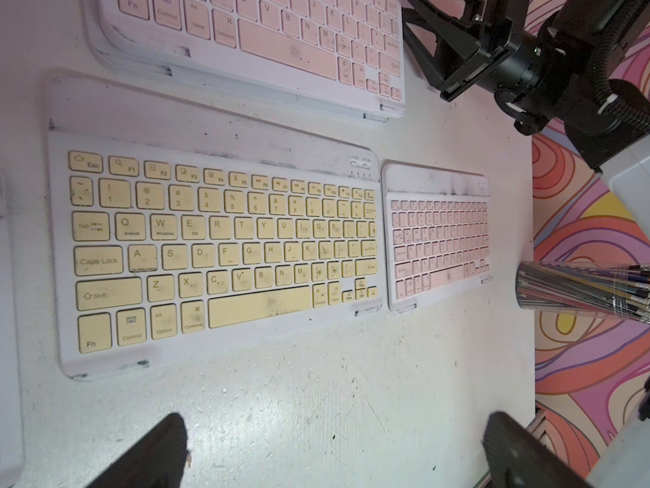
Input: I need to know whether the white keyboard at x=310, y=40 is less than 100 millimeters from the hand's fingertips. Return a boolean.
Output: False
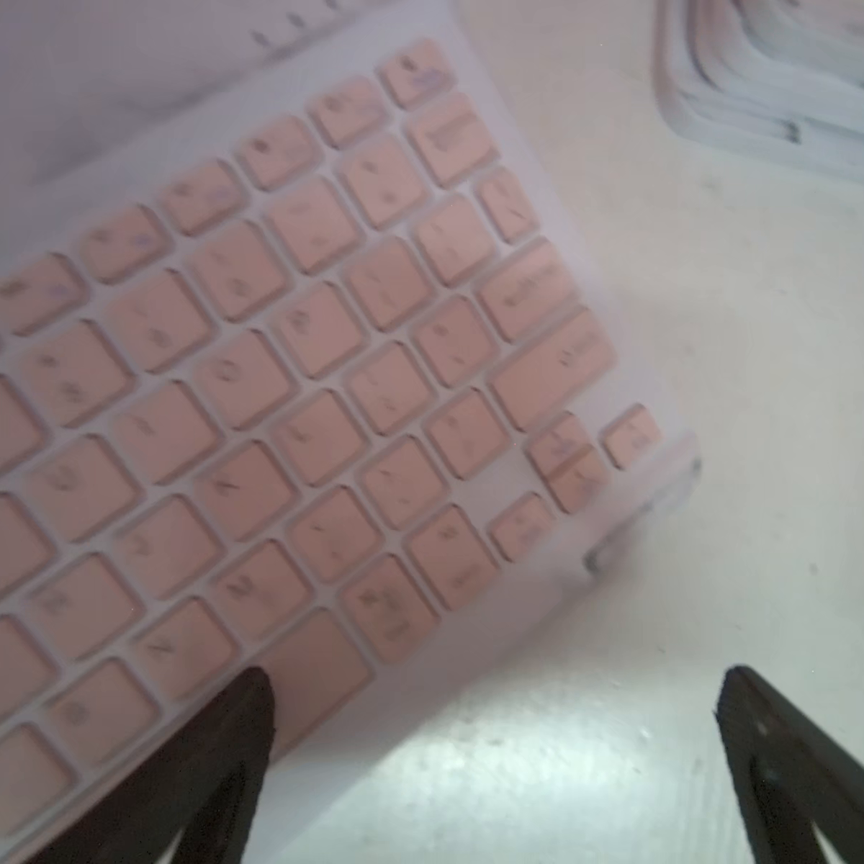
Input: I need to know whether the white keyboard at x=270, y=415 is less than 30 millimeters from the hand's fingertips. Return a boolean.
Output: False
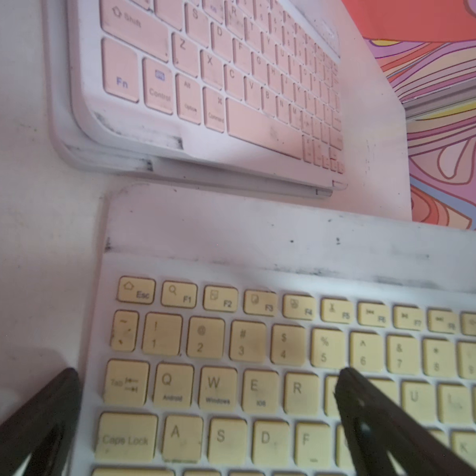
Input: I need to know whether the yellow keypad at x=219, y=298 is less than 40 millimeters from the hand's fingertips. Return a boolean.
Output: True
